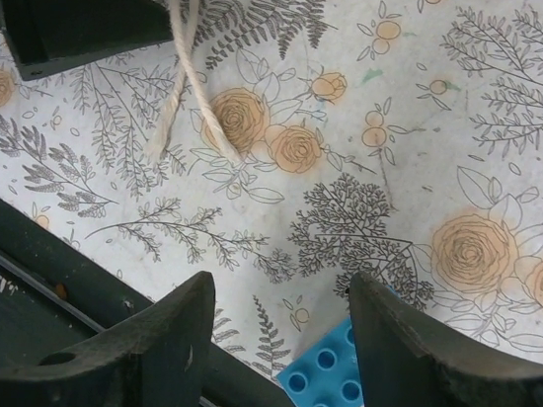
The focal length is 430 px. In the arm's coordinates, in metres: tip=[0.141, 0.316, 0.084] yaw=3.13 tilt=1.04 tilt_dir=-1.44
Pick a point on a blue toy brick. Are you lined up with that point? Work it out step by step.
Blue toy brick: at (318, 379)
Going straight down, the gripper lands at: (317, 285)
Error right in the picture ≈ 0.006 m
Error up in the picture ≈ -0.040 m
Picture right, in the arm's axes = (cos(yaw), sin(yaw)) = (cos(3.13), sin(3.13)) = (-1.000, 0.012)
Picture up, in the arm's axes = (-sin(yaw), cos(yaw)) = (-0.012, -1.000)
Move = error right × picture right + error up × picture up = 0.006 × (-1.000, 0.012) + (-0.040) × (-0.012, -1.000) = (-0.006, 0.040) m
Goal = tip + move = (0.141, 0.316) + (-0.006, 0.040) = (0.135, 0.356) m
Length of the move = √((-0.006)² + 0.040²) = 0.040 m
Lined up (within 0.02 m)? 0.040 ≥ 0.02, so no
